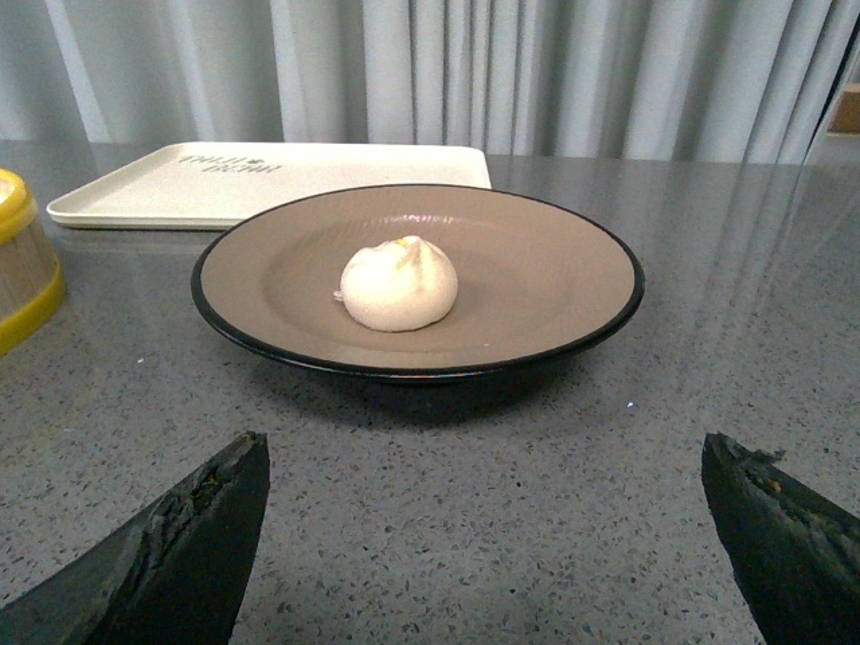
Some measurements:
Does the TCP fall short of the bun at (x=399, y=282) after 70 mm along its heading? Yes
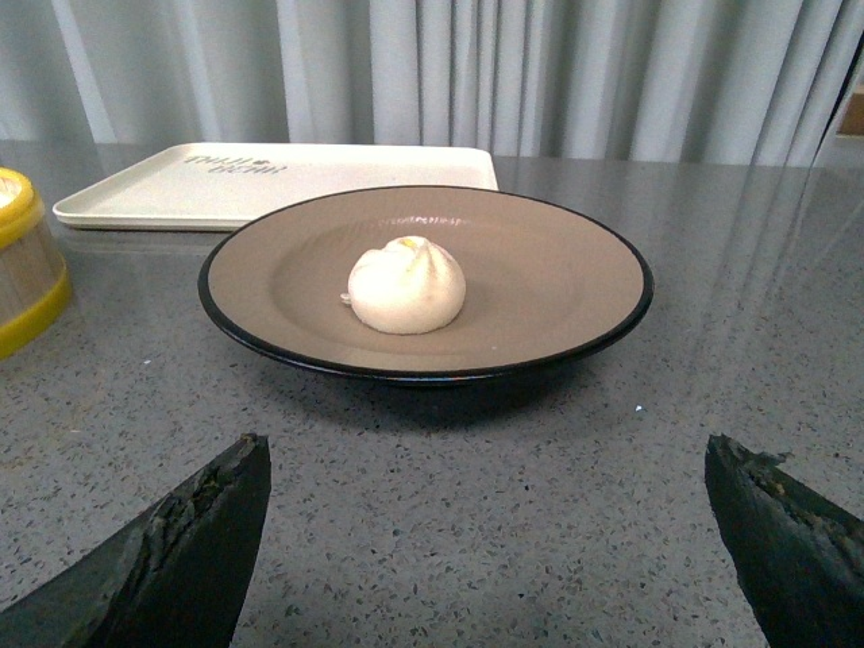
Does the TCP fall short of the bun at (x=404, y=286) after 200 mm along its heading? No
